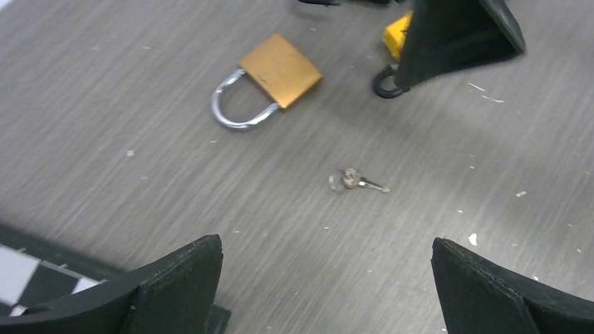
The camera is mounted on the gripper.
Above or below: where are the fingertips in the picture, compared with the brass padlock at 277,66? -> below
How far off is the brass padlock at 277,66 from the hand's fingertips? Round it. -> 24 centimetres
